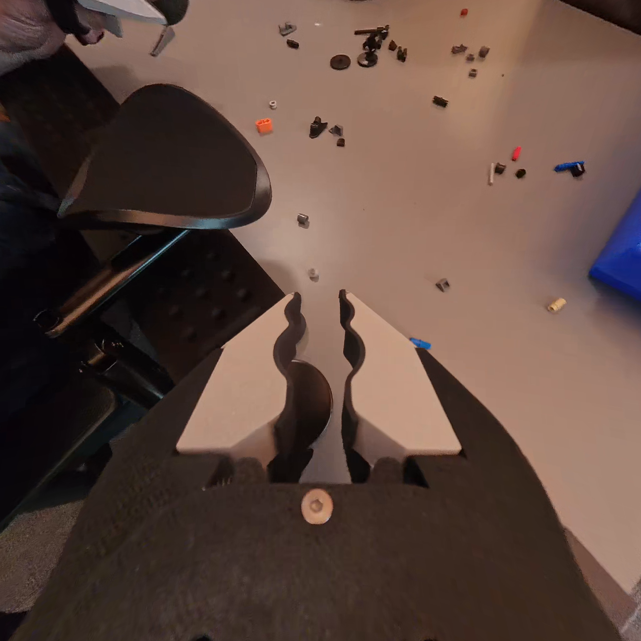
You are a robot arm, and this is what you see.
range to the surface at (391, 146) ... 0.267 m
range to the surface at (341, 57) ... 0.312 m
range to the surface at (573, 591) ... 0.043 m
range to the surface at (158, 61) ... 0.331 m
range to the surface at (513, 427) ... 0.179 m
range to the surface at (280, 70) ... 0.314 m
